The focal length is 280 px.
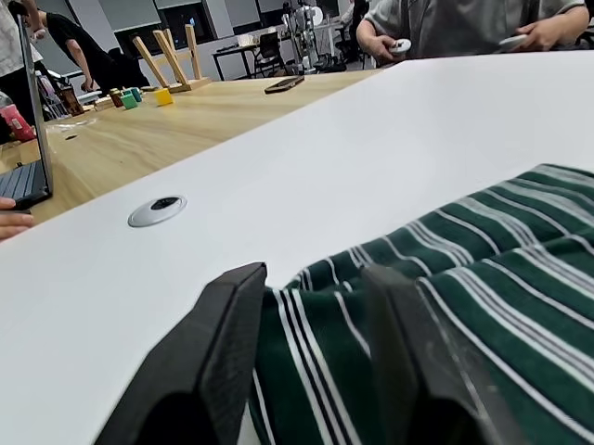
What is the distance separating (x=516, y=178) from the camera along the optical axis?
0.185 meters

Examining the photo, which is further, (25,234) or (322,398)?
(25,234)

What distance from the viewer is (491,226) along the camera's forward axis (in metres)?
0.147

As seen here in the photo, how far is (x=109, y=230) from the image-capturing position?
26.2 cm

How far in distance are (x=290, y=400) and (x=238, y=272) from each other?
2.15 inches

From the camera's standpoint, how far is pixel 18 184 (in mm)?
444

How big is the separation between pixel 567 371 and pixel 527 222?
0.079 m

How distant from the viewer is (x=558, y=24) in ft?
2.443

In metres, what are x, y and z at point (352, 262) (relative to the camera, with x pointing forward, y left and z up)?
(0.153, -0.026, -0.011)

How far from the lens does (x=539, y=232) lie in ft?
0.455

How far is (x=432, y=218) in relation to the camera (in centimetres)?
16.6

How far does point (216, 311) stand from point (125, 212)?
10.82 inches

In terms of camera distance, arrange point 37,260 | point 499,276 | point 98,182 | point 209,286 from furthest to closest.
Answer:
point 98,182, point 37,260, point 499,276, point 209,286

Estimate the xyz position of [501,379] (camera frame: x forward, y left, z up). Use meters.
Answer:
(0.090, -0.063, -0.044)

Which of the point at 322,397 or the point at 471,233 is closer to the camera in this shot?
the point at 322,397

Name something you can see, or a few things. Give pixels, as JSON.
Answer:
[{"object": "wooden table", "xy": [139, 130]}]

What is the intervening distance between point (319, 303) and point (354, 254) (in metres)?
0.042

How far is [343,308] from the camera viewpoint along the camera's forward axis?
12.5 centimetres
